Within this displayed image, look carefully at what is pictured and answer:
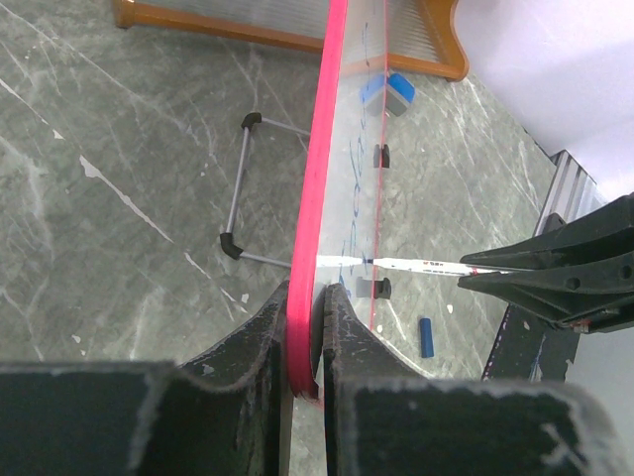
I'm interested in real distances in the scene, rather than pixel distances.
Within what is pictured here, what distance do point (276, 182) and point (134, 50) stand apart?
0.600ft

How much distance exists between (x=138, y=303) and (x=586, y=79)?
0.75 meters

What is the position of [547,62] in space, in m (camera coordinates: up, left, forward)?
(0.294, -0.387, 0.702)

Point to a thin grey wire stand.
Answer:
[241, 171]

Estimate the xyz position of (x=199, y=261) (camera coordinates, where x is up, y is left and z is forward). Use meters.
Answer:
(-0.020, 0.098, 0.362)

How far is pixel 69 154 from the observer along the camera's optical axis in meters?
0.34

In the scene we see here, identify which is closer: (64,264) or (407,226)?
(64,264)

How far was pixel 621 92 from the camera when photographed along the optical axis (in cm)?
67.0

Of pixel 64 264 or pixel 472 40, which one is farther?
pixel 472 40

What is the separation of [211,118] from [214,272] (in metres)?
0.16

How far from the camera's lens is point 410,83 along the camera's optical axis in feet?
1.91

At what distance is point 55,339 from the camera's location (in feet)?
0.96

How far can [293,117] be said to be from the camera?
47.7cm

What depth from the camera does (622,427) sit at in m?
0.56

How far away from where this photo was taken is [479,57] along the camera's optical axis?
75.7 centimetres

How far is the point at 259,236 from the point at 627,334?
0.62 metres

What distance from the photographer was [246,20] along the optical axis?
49.9 cm

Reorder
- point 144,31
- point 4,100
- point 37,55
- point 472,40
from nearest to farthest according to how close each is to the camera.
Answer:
point 4,100 → point 37,55 → point 144,31 → point 472,40
